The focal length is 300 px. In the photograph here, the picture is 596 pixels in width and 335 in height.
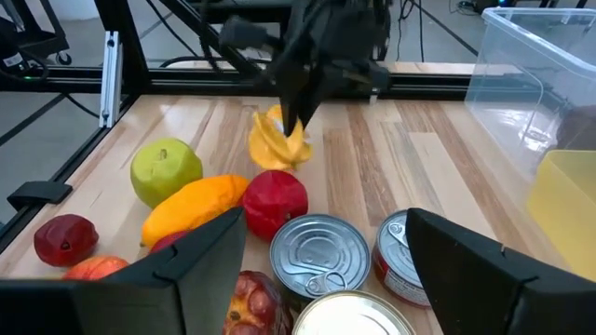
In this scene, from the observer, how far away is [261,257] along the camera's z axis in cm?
29.3

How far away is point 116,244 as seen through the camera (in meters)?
0.30

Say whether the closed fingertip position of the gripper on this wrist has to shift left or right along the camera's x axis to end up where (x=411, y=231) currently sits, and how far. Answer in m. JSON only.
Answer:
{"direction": "right", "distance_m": 0.028}

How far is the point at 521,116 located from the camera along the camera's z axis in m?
0.39

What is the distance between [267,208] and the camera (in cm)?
27.4

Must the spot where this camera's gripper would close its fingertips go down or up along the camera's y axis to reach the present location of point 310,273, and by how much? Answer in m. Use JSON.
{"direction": "down", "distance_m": 0.067}

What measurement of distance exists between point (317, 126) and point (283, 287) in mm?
275

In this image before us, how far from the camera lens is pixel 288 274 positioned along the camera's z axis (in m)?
0.25

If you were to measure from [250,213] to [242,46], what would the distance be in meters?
0.15

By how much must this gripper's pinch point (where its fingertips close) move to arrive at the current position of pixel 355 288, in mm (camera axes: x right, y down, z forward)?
(34, 76, 128)

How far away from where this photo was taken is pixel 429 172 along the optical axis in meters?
0.39

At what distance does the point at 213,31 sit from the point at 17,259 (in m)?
0.38

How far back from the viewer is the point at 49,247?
0.844 feet

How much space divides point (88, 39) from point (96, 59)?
606mm

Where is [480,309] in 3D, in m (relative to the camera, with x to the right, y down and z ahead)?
(0.042, 0.033, 0.070)

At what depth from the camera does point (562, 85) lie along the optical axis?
0.32 meters

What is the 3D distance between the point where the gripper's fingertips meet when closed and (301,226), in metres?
0.18

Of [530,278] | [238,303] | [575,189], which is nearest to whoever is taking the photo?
[530,278]

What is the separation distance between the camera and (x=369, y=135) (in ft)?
1.50

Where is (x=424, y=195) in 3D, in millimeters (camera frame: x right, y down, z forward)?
(150, 33, 361)

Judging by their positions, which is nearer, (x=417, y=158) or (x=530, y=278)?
(x=530, y=278)

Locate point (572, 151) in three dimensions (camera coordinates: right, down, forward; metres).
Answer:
(0.288, -0.018, 0.316)

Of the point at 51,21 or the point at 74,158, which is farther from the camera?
the point at 51,21

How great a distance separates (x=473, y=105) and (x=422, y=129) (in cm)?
11.6

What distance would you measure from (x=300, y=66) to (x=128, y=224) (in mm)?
242

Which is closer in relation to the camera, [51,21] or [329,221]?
[329,221]

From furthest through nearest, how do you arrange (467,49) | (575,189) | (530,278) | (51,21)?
(467,49), (51,21), (575,189), (530,278)
